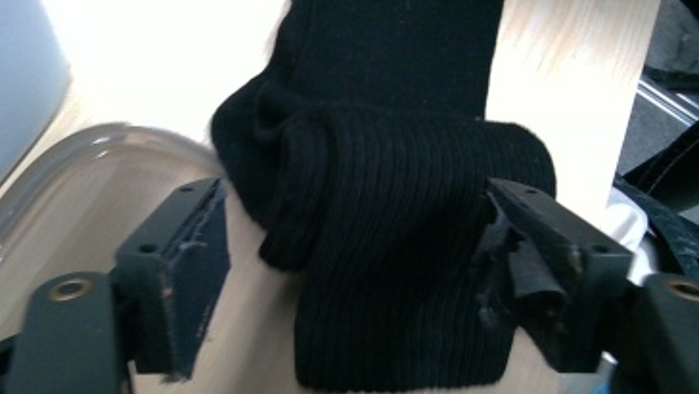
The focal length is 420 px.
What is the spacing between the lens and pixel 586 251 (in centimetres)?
7.2

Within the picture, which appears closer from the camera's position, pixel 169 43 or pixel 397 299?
pixel 397 299

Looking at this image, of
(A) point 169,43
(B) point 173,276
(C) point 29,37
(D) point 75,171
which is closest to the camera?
(B) point 173,276

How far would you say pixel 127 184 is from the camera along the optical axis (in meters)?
0.134

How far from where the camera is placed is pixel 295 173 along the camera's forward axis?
4.27 inches

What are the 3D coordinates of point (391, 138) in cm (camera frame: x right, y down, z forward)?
(1.2, -1.6, 11.8)

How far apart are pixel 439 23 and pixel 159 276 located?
0.543 ft

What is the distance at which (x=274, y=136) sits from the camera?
0.127 metres

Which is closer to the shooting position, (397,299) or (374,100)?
(397,299)

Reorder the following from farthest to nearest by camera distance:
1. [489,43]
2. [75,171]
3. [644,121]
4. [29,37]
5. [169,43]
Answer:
[644,121] > [489,43] > [169,43] > [75,171] > [29,37]

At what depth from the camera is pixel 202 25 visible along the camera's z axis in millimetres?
159

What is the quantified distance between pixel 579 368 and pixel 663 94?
1.123 metres

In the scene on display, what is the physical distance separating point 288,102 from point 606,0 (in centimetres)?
18.8

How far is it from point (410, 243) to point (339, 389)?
0.054 metres

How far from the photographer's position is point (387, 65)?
0.569 feet

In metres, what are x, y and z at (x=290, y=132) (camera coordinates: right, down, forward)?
(-0.016, -0.017, 0.112)

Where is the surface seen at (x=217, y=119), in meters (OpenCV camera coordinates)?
(-0.047, -0.028, 0.147)

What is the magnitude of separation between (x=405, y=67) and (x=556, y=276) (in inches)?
4.74

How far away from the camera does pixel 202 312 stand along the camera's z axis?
0.269 feet

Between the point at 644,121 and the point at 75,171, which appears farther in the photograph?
the point at 644,121

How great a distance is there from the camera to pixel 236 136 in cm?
14.2

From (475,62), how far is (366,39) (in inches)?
1.98

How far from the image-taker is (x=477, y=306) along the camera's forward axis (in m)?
0.130
